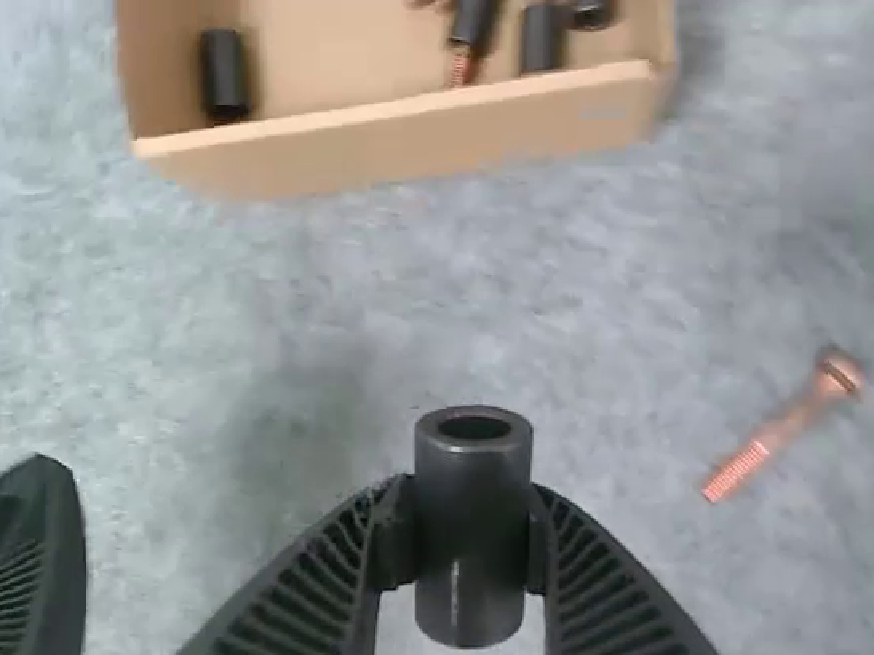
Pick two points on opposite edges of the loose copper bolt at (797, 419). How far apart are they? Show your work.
Physical size: about 7.4 cm
Edge pixels: (722, 501), (854, 358)
Size in the image = sqrt((854 - 722)^2 + (501 - 358)^2) = 195 px
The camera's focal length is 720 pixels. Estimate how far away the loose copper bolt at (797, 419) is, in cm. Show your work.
Distance from the camera = focal length * physical size / size in the image = 720 * 7.4 / 195 = 27.3 cm
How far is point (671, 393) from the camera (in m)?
0.291
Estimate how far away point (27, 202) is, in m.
0.337
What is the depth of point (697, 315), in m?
0.290
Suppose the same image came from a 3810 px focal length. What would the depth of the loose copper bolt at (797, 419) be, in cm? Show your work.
Distance from the camera = focal length * physical size / size in the image = 3810 * 7.4 / 195 = 144.6 cm
